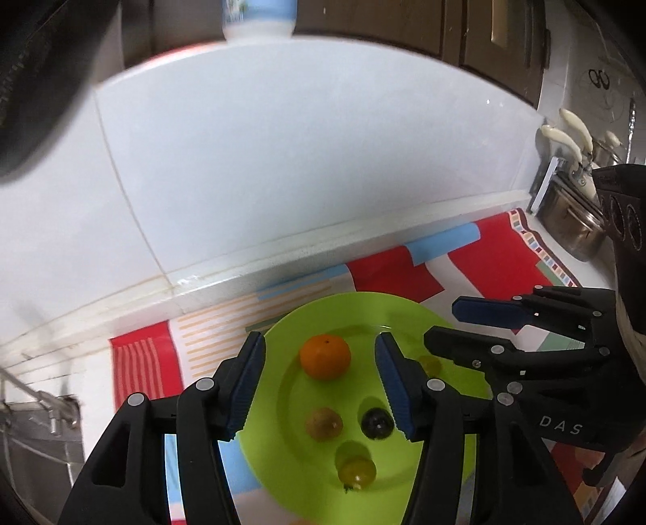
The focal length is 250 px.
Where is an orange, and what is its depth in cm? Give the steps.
Position in the image: (324, 356)
Edge pixels: (299, 357), (351, 357)
Size in the image = 351 − 299 = 52 px
Real size ≈ 4.2 cm
Distance = focal length × real size ÷ size in the image = 250 × 4.2 ÷ 52 = 20.2 cm
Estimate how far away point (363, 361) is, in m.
0.212
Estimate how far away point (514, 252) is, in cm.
32.5
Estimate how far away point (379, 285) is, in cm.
27.2
